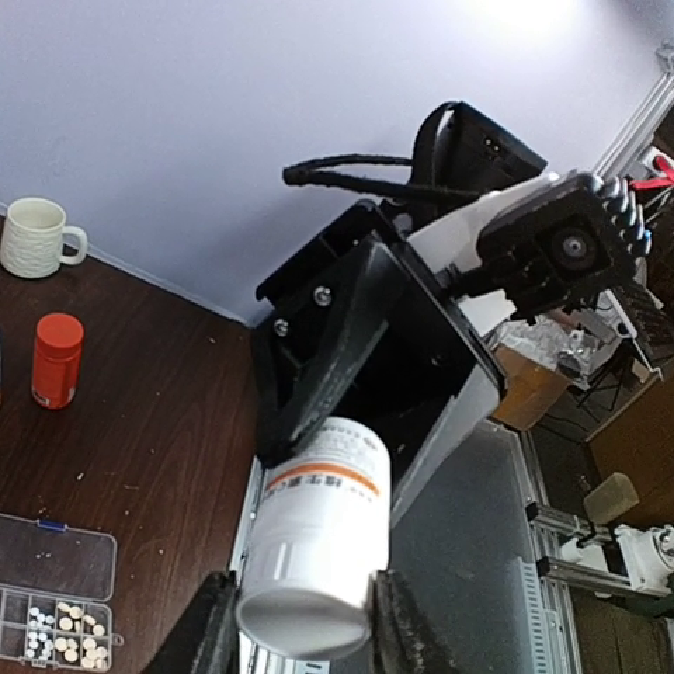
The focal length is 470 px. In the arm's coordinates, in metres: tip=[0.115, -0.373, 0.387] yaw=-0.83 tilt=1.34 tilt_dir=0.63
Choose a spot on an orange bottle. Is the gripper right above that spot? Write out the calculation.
Orange bottle: pixel (59, 330)
Spot straight below the gripper: (304, 596)
Offset right in the image ≈ -0.165 m
Offset up in the image ≈ 0.322 m
Image right, in the arm's axes = (cos(yaw), sin(yaw)) = (cos(-0.83), sin(-0.83)) = (0.675, -0.738)
Image up, in the arm's axes = (-sin(yaw), cos(yaw)) = (0.738, 0.675)
Move = offset right · image right + offset up · image up = -0.165 · (0.675, -0.738) + 0.322 · (0.738, 0.675) = (0.126, 0.339) m
Target = tip + move = (0.115, -0.373) + (0.126, 0.339) = (0.241, -0.034) m
Distance to move = √(0.126² + 0.339²) = 0.362 m
Lined up (within 0.02 m)? 0.362 ≥ 0.02, so no
